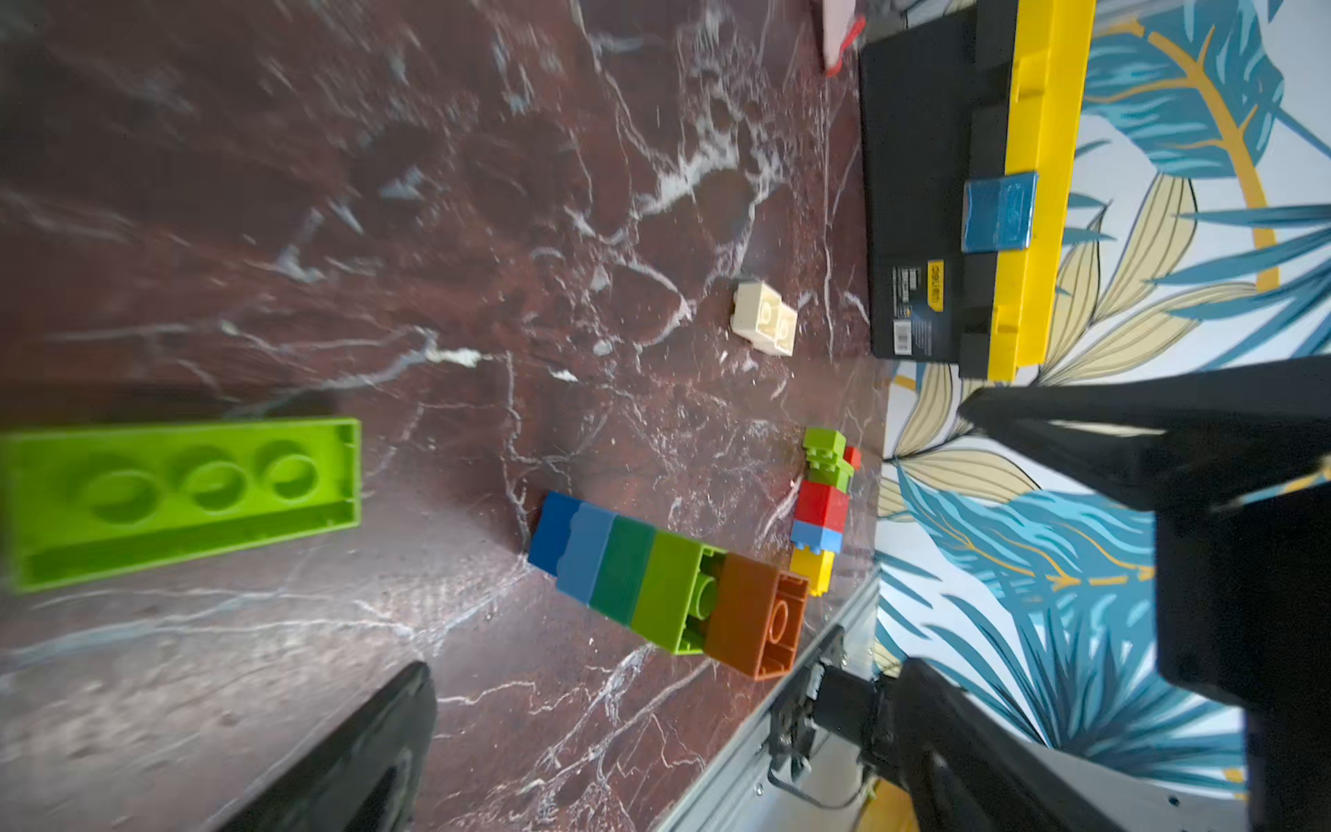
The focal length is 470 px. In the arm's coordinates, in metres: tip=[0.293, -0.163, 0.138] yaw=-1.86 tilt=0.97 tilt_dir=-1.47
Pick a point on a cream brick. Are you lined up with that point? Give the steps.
Cream brick: pixel (764, 319)
Spot straight below the gripper: (391, 532)
Offset right in the image ≈ 0.244 m
Offset up in the image ≈ 0.076 m
Image right, in the arm's axes = (cos(yaw), sin(yaw)) = (cos(-1.86), sin(-1.86)) = (-0.285, -0.958)
Image up, in the arm's axes = (-sin(yaw), cos(yaw)) = (0.958, -0.285)
Move = offset right * image right + offset up * image up = 0.244 * (-0.285, -0.958) + 0.076 * (0.958, -0.285) = (0.003, -0.255) m
Goal = tip + move = (0.293, -0.163) + (0.003, -0.255) = (0.296, -0.418) m
Distance to move = sqrt(0.003^2 + (-0.255)^2) = 0.255 m
Lined up (within 0.02 m)? 0.255 >= 0.02, so no
